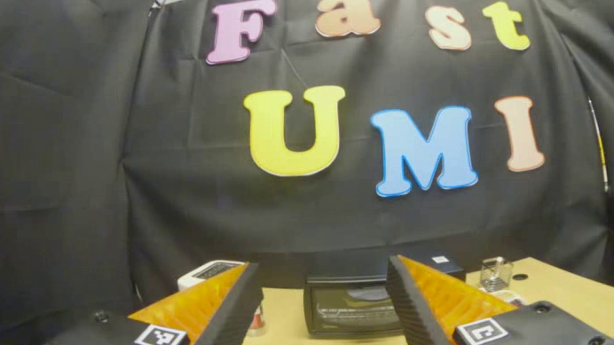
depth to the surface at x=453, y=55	925 mm.
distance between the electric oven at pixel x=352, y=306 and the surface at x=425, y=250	286 mm.
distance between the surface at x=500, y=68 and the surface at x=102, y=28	1641 mm.
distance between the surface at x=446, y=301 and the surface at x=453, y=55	1138 mm.
